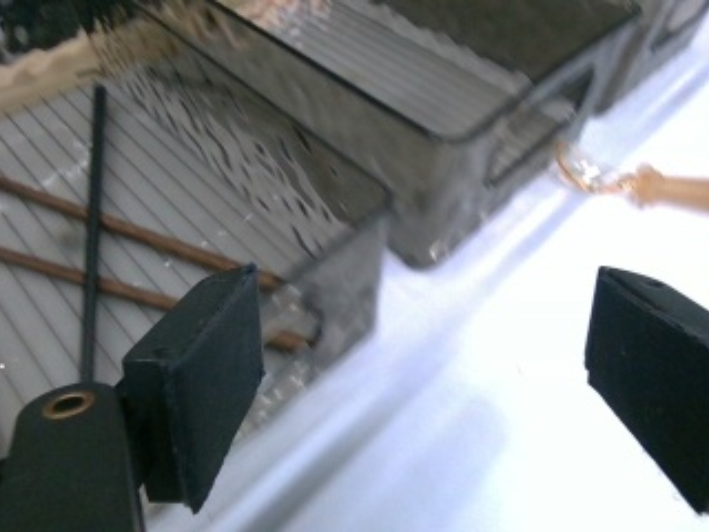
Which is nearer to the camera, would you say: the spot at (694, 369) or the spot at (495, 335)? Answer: the spot at (694, 369)
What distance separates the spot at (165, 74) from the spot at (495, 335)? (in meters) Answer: Roughly 0.20 m.
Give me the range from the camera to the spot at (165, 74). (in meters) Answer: The camera is 0.23 m from the spot at (165, 74).
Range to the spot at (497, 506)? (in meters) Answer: Depth: 0.17 m.
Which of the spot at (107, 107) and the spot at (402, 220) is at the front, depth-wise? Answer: It's the spot at (402, 220).
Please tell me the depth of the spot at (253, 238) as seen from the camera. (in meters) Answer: It's about 0.23 m away.
